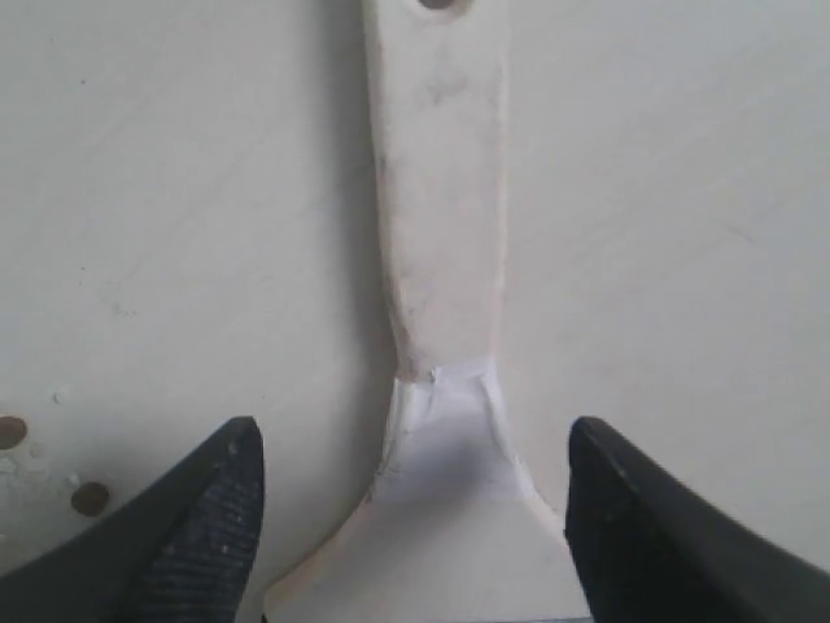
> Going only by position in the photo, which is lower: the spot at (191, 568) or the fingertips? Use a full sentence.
In the photo, the spot at (191, 568) appears lower than the fingertips.
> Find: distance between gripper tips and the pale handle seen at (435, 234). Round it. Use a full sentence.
The gap between the jaw tips and the pale handle seen at (435, 234) is about 4 centimetres.
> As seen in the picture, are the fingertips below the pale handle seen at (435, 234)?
Yes.
